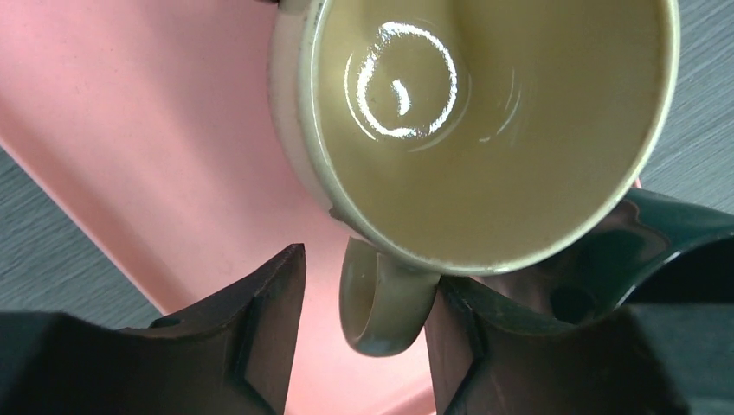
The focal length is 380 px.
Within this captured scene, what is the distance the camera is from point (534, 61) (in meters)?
0.125

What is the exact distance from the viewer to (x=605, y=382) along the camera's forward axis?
3.7 centimetres

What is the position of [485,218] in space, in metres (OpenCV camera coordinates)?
(0.036, 0.003, 0.115)

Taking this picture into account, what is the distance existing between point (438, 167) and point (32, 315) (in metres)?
0.130

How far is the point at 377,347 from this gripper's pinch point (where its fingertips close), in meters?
0.043

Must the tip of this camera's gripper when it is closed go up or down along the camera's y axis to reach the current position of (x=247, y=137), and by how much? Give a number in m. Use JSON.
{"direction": "up", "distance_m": 0.049}

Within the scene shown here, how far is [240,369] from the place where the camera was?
0.072m

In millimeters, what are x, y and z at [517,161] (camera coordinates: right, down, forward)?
(51, -16, 126)

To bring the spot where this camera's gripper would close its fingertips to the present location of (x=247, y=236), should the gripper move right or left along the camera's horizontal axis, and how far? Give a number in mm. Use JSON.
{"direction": "left", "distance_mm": 53}

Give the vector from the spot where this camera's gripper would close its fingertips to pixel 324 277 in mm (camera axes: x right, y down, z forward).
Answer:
(-19, 16, 37)

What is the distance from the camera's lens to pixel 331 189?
8.1cm

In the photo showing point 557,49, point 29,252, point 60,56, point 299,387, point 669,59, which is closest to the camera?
point 669,59

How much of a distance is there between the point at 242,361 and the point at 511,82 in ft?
0.409

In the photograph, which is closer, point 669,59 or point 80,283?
point 669,59

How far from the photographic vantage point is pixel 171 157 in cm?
15.8

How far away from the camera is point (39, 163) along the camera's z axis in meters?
0.149

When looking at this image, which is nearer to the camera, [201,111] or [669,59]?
[669,59]

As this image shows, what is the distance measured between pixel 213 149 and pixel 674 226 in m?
0.169

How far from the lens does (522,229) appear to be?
10.6cm

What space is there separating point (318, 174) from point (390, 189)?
5.9 centimetres

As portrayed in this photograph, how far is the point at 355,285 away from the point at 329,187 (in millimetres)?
53

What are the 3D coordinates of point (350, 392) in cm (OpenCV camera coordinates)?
(-0.9, 10.4, 21.2)

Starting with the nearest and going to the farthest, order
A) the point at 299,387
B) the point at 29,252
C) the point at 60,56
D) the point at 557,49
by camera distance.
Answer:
the point at 557,49, the point at 60,56, the point at 29,252, the point at 299,387

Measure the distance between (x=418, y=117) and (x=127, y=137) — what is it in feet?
0.399

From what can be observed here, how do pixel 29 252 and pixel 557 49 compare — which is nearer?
pixel 557 49

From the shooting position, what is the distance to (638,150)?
9.3 cm

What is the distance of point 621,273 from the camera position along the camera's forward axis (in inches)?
4.33
